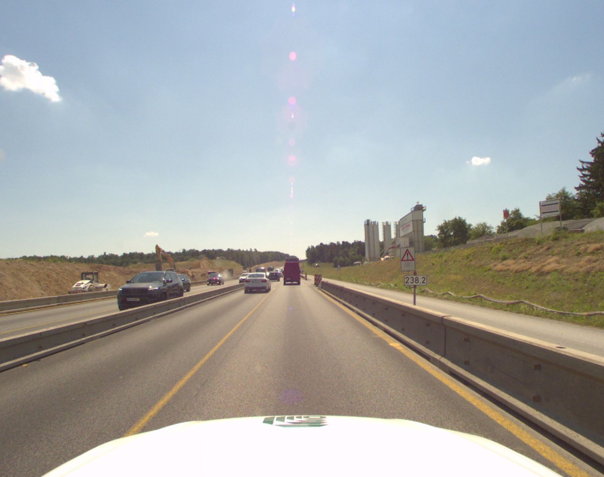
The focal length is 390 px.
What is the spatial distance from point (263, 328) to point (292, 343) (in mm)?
2367

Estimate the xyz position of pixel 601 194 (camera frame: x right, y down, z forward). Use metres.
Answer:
(58.42, -8.32, 78.86)

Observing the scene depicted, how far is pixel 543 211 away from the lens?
29.6 metres

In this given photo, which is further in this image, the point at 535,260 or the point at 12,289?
the point at 12,289

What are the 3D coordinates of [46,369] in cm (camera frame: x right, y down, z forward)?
(-413, 209, 596)

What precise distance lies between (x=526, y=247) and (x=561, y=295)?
10.6 m

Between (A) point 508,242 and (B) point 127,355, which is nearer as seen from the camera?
(B) point 127,355

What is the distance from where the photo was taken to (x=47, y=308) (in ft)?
58.0

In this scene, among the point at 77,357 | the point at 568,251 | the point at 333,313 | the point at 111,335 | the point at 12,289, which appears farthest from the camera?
the point at 12,289

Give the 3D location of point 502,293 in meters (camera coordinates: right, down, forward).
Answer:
(10.91, 3.01, 21.40)

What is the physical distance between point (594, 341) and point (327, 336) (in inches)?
215

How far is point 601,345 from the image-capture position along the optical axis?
761 cm

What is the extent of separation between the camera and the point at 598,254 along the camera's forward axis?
19.8 meters

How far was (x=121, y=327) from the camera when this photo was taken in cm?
1014

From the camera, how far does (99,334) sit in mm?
9000

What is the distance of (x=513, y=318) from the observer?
11984 mm

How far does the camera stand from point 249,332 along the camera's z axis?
31.3 ft

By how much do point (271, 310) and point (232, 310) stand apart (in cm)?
163

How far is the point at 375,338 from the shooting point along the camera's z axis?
28.8 feet

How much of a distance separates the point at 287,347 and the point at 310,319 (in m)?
4.50

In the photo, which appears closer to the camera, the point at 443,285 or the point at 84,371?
the point at 84,371

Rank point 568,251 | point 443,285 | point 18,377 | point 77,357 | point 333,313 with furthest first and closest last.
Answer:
point 443,285
point 568,251
point 333,313
point 77,357
point 18,377

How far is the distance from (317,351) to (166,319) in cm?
744
